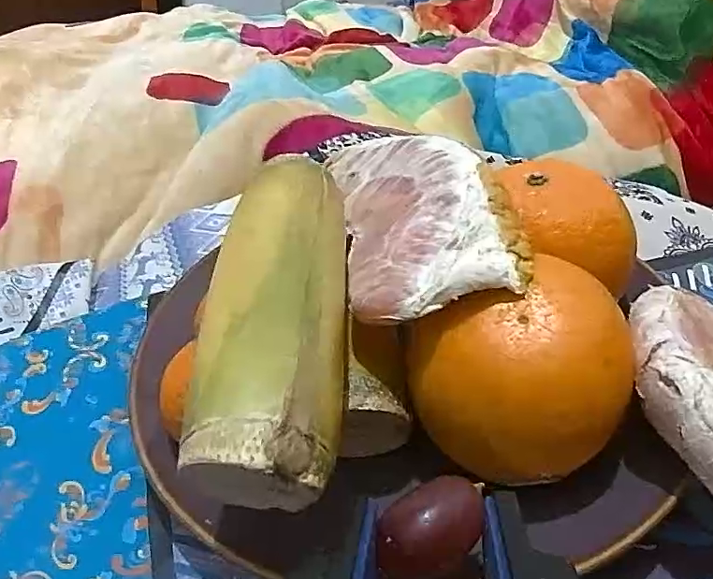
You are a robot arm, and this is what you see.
far object the surface at (218, 440) vs the surface at (361, 35) = the surface at (361, 35)
farthest of the surface at (688, 295) and the surface at (89, 398) = the surface at (89, 398)
farthest of the surface at (0, 44) and the surface at (254, 171) = the surface at (0, 44)
